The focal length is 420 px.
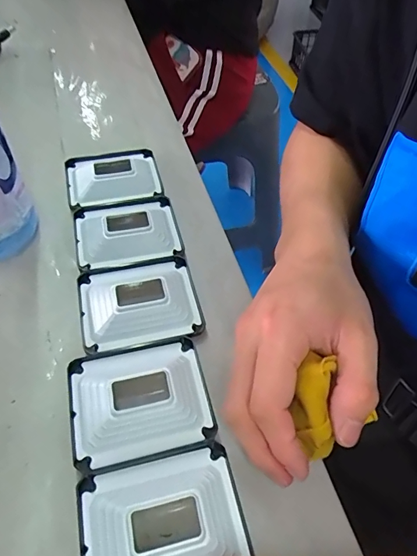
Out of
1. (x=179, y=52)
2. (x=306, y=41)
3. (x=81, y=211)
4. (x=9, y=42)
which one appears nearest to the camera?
(x=81, y=211)

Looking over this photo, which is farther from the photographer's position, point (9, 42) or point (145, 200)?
point (9, 42)

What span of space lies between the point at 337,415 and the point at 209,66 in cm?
68.5

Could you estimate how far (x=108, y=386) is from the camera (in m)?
0.248

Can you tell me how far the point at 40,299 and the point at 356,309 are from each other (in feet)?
0.695

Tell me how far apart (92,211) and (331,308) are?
217 millimetres

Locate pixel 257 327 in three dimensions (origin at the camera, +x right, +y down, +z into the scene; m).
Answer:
(0.026, 0.026, 0.224)

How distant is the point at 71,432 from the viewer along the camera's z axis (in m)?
0.241

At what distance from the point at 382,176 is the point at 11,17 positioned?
1.784ft

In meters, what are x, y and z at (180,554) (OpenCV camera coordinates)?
(-0.013, 0.130, 0.200)

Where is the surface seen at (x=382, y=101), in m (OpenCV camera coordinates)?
(0.116, -0.118, 0.282)

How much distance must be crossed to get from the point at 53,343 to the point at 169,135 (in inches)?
9.58

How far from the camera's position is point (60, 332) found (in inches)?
11.21

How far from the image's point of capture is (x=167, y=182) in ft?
1.239

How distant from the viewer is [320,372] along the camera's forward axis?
208 mm

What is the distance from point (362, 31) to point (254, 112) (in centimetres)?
66.6

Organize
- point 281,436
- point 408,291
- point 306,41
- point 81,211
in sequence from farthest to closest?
point 306,41, point 81,211, point 408,291, point 281,436

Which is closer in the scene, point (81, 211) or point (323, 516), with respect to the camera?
point (323, 516)

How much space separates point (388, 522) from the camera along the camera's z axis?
0.300 m

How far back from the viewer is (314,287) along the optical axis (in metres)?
0.224

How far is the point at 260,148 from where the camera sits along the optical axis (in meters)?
0.945

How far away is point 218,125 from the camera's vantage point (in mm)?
789

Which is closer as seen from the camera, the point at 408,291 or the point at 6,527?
the point at 6,527
